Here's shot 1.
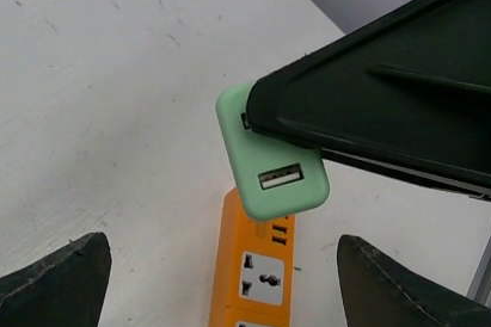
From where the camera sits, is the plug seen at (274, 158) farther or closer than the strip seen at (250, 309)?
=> closer
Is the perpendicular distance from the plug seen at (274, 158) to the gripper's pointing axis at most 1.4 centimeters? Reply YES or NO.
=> NO
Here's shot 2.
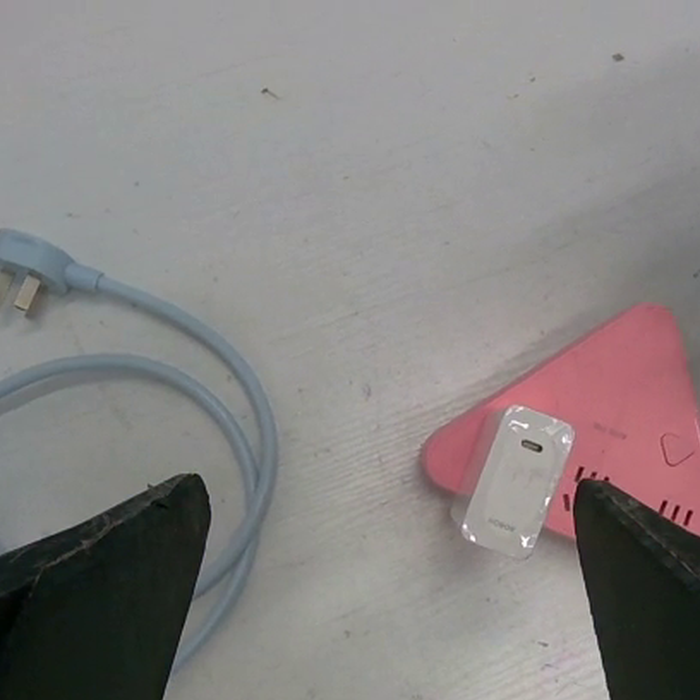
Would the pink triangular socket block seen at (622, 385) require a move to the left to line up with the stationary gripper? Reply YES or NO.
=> YES
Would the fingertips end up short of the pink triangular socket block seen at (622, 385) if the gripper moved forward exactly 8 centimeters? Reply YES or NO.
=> YES
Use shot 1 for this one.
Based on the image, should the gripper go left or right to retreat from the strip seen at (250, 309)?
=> left
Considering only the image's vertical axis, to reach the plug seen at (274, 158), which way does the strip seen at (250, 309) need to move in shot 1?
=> up
